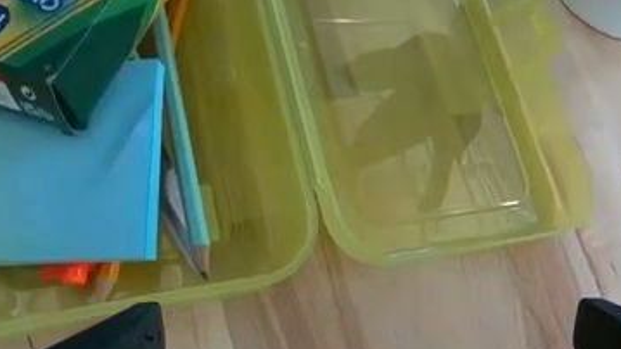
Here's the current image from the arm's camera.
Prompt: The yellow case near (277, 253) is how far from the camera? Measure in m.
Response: 0.229

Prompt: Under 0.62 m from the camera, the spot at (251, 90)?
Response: yes

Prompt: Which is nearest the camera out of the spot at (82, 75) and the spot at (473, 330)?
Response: spot at (82, 75)

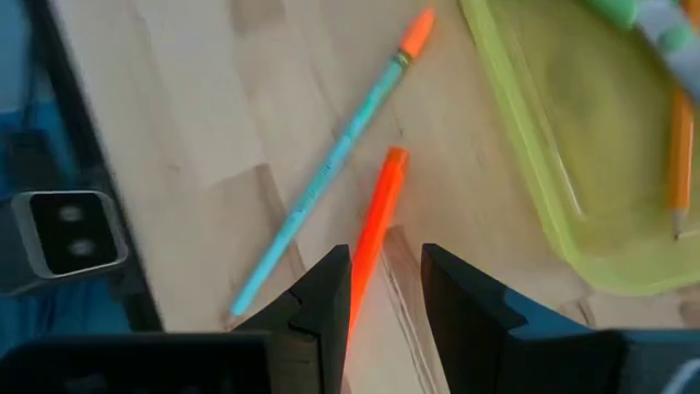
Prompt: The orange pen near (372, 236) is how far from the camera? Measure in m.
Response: 0.175

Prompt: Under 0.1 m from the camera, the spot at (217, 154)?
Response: no

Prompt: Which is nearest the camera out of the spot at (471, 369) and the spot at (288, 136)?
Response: spot at (471, 369)

